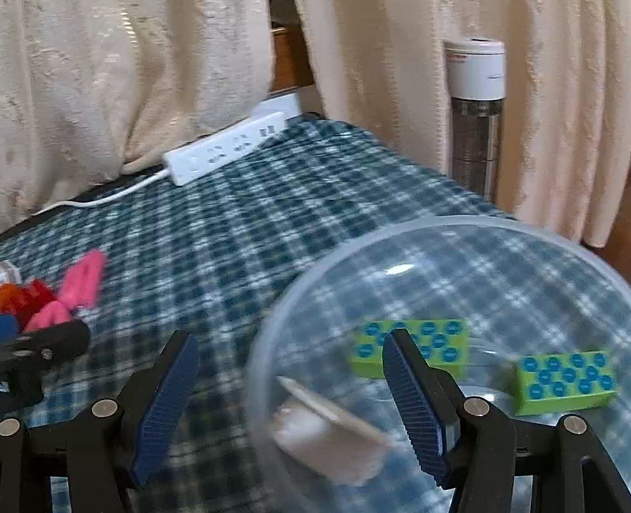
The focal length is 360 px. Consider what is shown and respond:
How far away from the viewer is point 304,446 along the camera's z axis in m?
0.122

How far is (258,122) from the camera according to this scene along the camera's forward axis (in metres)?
0.481

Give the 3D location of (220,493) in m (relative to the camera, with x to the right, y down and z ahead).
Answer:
(-0.045, 0.119, 0.148)

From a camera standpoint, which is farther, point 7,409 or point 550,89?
point 550,89

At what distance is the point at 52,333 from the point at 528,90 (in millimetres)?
865

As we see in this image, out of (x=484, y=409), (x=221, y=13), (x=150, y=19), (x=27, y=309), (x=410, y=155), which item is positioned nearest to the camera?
(x=484, y=409)

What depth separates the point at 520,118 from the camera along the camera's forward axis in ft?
2.231

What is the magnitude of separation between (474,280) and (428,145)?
0.370m

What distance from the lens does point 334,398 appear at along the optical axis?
186 mm

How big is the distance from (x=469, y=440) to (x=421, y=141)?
0.545 m

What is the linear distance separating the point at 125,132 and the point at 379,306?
437mm

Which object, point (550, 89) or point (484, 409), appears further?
point (550, 89)

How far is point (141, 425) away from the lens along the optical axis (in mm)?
67

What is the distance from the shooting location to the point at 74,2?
29.5cm

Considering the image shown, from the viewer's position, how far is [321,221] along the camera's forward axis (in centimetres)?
32.0

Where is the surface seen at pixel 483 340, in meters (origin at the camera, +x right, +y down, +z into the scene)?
(0.101, 0.051, 0.196)

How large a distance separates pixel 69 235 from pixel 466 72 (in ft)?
2.085

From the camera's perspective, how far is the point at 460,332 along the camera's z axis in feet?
0.565

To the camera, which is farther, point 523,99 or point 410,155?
point 523,99

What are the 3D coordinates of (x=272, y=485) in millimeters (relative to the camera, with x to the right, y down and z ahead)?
(-16, 92, 122)

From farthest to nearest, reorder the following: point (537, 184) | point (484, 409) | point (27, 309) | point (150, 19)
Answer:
point (537, 184), point (150, 19), point (27, 309), point (484, 409)

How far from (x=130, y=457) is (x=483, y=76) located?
0.620 meters

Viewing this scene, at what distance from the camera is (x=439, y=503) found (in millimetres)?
129
